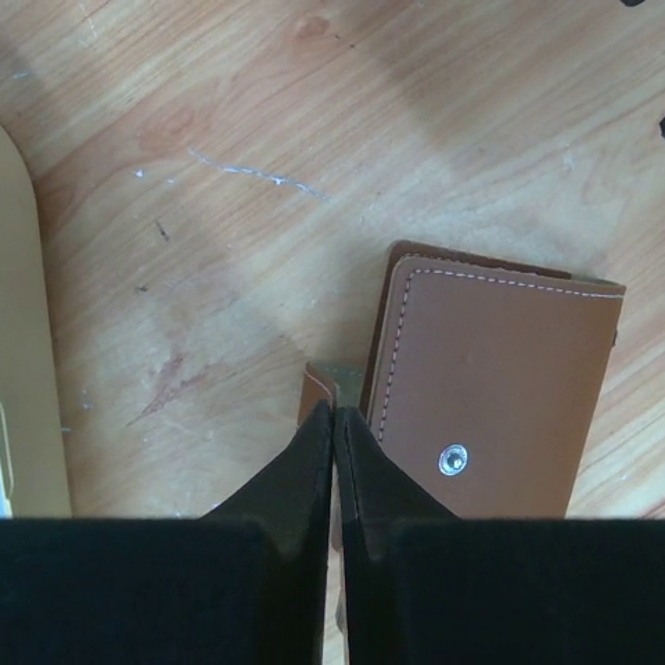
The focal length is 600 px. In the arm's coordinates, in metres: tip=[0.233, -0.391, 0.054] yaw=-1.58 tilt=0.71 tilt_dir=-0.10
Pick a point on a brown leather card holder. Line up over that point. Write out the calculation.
Brown leather card holder: pixel (496, 329)
Where the gripper would land: (331, 378)
Offset right in the image ≈ 0.042 m
Offset up in the image ≈ 0.020 m
Image right, in the arm's axes = (cos(yaw), sin(yaw)) = (cos(-1.58), sin(-1.58)) = (-0.009, -1.000)
Image up, in the arm's axes = (-sin(yaw), cos(yaw)) = (1.000, -0.009)
Move = offset right × image right + offset up × image up = 0.042 × (-0.009, -1.000) + 0.020 × (1.000, -0.009) = (0.020, -0.042) m
Goal = tip + move = (0.233, -0.391) + (0.020, -0.042) = (0.253, -0.433) m
Length of the move = √(0.020² + (-0.042)²) = 0.047 m
Lined up to begin with (within 0.02 m)? 0.047 ≥ 0.02, so no
